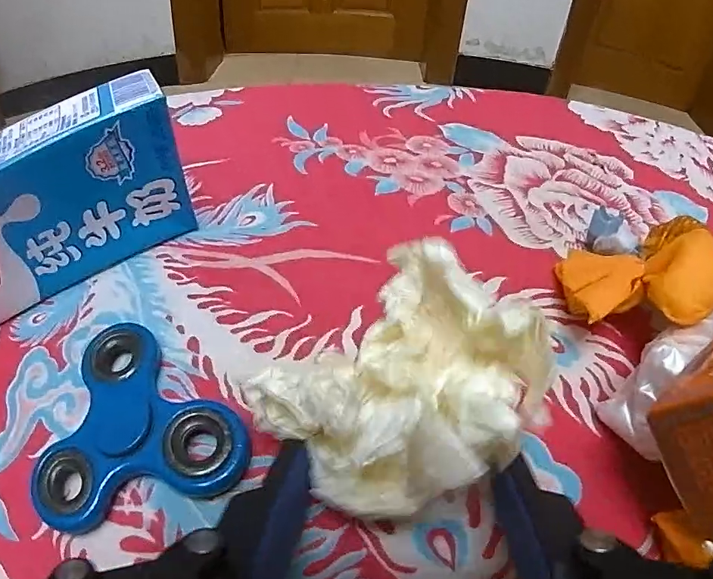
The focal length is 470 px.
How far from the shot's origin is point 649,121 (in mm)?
290

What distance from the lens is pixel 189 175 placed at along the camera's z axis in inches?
8.56

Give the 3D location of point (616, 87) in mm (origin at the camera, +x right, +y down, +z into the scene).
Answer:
(1107, -925, 1681)

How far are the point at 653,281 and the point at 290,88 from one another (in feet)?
0.791

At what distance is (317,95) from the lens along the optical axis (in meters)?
0.273

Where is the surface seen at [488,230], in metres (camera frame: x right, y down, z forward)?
(0.056, -0.026, 0.194)

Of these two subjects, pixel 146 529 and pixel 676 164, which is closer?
pixel 146 529

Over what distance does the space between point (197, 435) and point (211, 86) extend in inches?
64.89

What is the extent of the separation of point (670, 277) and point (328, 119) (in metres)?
0.196

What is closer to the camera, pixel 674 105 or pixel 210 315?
pixel 210 315

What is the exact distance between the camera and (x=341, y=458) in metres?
0.103

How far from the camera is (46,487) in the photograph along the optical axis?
10.8 cm

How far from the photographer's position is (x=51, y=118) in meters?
0.141

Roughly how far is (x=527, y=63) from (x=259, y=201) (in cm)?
161.6

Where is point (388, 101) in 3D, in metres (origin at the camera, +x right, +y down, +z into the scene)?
(0.018, -0.116, 0.270)

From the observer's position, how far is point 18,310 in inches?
6.20

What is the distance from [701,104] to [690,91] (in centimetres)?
8.4

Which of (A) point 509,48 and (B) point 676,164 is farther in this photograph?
(A) point 509,48

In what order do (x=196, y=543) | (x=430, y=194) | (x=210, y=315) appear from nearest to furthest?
(x=196, y=543)
(x=210, y=315)
(x=430, y=194)

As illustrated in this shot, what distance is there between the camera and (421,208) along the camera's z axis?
7.91 inches

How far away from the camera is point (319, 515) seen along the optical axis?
0.116m

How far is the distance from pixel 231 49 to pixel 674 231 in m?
1.937

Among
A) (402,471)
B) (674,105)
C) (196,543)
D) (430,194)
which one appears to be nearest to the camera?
(196,543)
